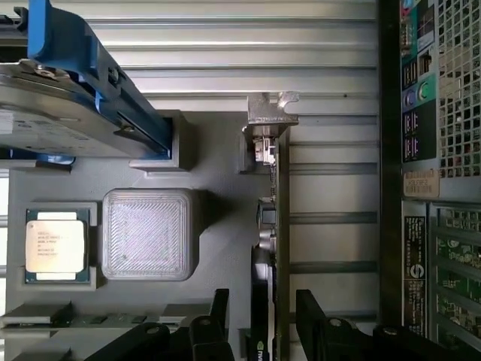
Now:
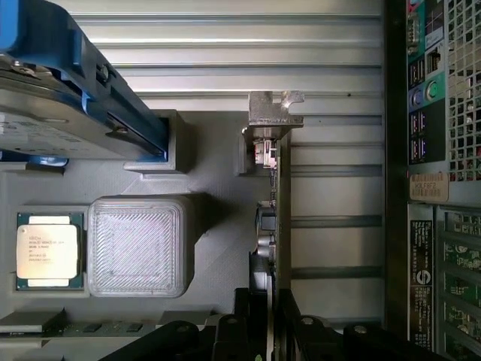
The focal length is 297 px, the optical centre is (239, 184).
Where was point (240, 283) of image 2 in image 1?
[241, 275]
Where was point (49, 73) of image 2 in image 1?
[68, 75]
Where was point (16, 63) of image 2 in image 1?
[39, 67]
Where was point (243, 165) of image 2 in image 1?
[243, 163]
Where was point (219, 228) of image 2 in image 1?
[220, 224]
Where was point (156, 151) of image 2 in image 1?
[160, 149]
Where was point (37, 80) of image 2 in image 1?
[55, 82]
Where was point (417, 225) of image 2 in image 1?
[411, 221]
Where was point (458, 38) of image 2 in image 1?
[447, 41]
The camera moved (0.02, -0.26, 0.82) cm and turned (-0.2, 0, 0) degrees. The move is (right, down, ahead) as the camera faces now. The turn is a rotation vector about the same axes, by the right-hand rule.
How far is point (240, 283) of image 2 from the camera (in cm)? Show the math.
Match in image 1: (241, 275)
Lens distortion: small
Without the rotation = (241, 275) rotated by (0.2, 0, 0) degrees = (241, 274)
Shift in y = 274 − 283 = -9 px, too small to triangulate
Estimated depth ≈ 21.9 cm
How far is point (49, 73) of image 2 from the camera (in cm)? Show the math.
Match in image 1: (68, 75)
Lens distortion: small
Without the rotation = (68, 75) rotated by (0.2, 0, 0) degrees = (68, 74)
Shift in x = 68 − 49 = 19 px
Pixels from centre = 68 − 239 = -171 px
Depth = (focal length × move right − pixels from centre × move ahead) ÷ shift = (297 × 0.02 − (-171) × 0.82) ÷ 19 = (5.94 − (-140.22)) ÷ 19 = 146.16 ÷ 19 = 7.7 cm
